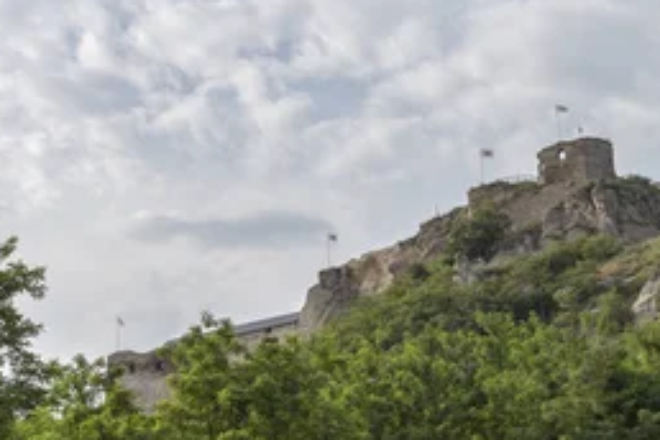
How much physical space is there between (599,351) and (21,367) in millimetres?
22948

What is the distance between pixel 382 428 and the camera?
4349 centimetres

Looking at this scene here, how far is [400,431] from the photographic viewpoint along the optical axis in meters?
43.6

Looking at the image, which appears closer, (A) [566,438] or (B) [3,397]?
(B) [3,397]

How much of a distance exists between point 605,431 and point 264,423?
13.9 m

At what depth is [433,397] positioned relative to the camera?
44714 mm

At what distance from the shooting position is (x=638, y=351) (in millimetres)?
48318

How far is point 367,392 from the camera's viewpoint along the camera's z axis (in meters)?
43.0

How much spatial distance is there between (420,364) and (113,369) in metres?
12.6

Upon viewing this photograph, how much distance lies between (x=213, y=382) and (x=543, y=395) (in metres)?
14.9

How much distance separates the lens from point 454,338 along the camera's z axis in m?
57.6

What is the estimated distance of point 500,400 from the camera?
4521 cm

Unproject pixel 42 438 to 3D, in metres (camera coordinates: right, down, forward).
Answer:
(-6.27, 4.76, 29.73)

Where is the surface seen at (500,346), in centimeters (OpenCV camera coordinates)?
(670, 499, 5551)

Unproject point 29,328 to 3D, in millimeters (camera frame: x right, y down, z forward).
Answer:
(-6336, 2299, 28639)

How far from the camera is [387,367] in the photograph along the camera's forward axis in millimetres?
47484

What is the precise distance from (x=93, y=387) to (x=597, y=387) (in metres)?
17.1

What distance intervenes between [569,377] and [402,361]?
5527mm

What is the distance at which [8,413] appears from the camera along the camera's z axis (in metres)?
27.5
